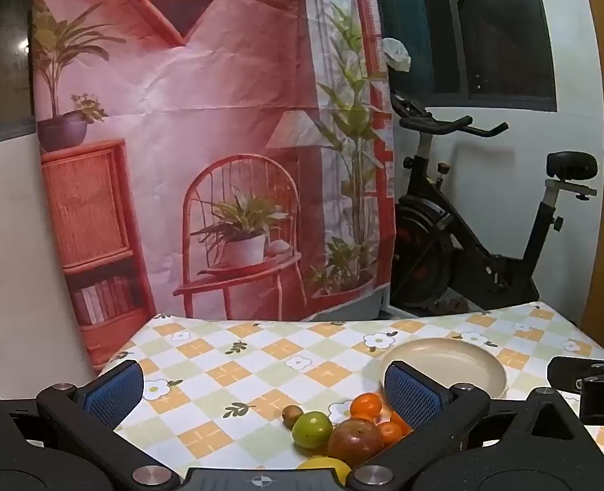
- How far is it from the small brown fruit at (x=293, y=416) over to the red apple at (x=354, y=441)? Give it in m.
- Roughly 0.113 m in a straight line.
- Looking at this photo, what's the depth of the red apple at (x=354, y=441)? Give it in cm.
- Somewhere near 35.6 cm.
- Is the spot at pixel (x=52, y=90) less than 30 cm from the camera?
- No.
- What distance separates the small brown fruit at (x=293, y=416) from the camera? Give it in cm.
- Looks like 44.5 cm.
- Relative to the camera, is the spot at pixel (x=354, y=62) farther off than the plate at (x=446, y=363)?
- Yes.
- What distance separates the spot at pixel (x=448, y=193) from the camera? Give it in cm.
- Roughly 175.1 cm from the viewpoint.
